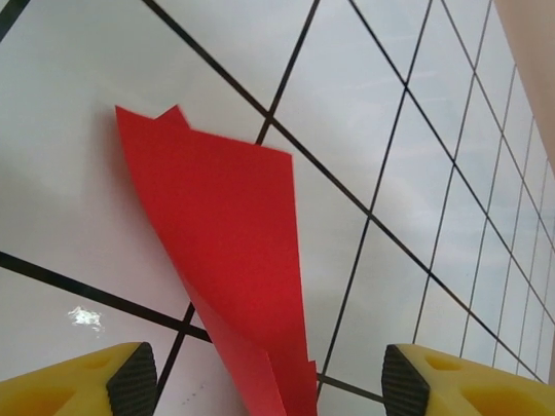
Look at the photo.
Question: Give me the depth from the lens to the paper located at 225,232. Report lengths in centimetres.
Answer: 16.7 cm.

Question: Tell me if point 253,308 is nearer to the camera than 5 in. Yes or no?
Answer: No.

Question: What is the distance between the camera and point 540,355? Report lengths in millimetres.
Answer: 594 mm.

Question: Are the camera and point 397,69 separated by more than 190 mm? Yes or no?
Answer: Yes.

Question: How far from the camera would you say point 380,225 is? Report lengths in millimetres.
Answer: 263 mm.

